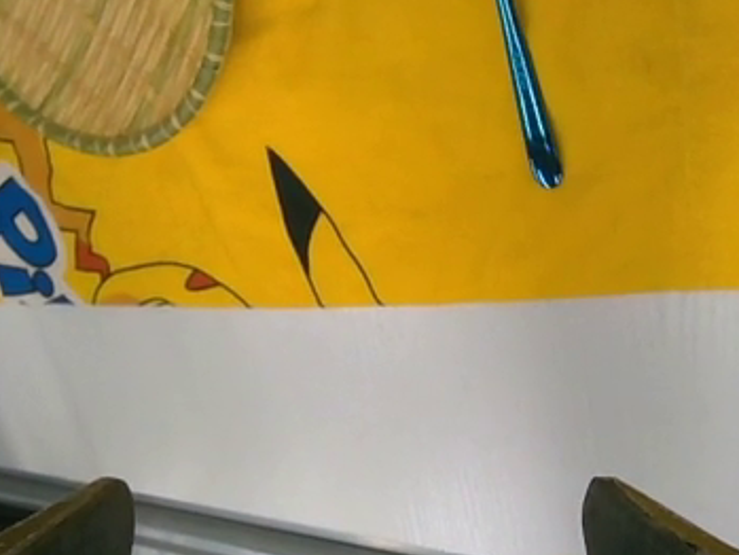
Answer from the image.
Can you tell how far point <445, 348> is from the camera, in centimetres?
Answer:
About 37.5cm.
Please determine how far apart point <227, 193> and point <39, 244> are. Give it in centimetres.
Answer:
About 14.9cm.
Taking depth into account, what's the distance between point <17, 530> and point <445, 348>, in centimetres?
Answer:
About 27.8cm.
Looking at this photo, would you say point <191, 397> is nearer to the camera than point <197, 183>? Reply YES or NO.
Answer:
NO.
